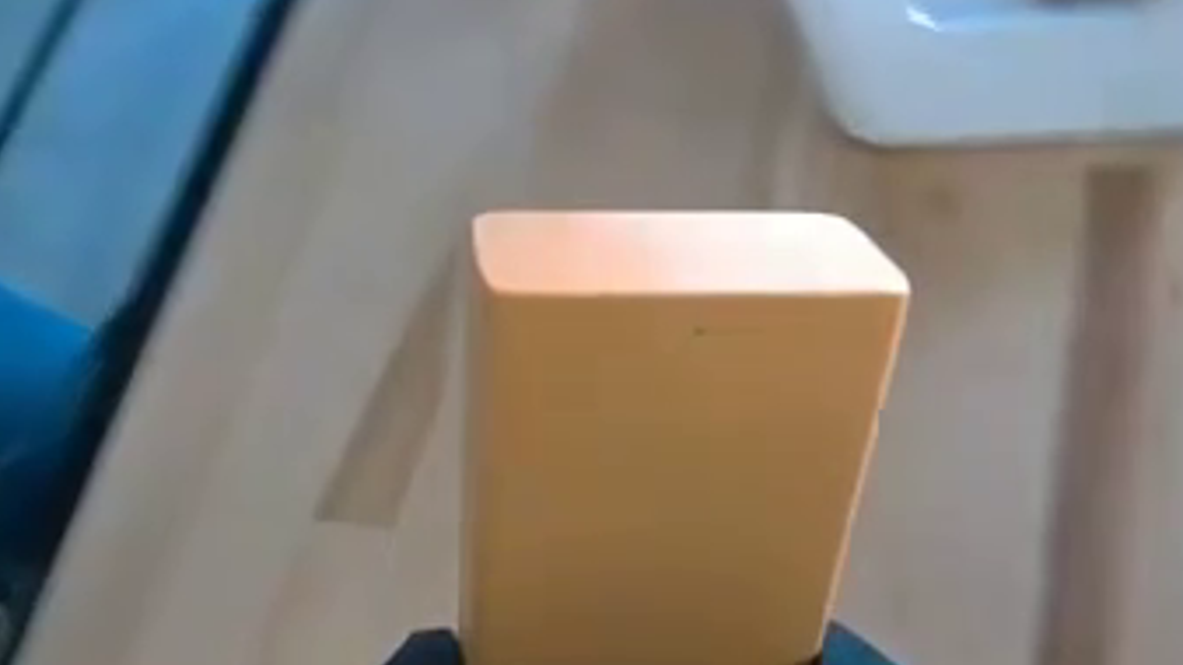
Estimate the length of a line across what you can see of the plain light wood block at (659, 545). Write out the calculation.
Real size ≈ 3.0 cm
Edges: (463, 539), (841, 552)
Apparent size = sqrt((841 - 463)^2 + (552 - 539)^2) = 378 px
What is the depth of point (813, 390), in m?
0.083
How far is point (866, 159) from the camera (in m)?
0.347
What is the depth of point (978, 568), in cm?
28.1
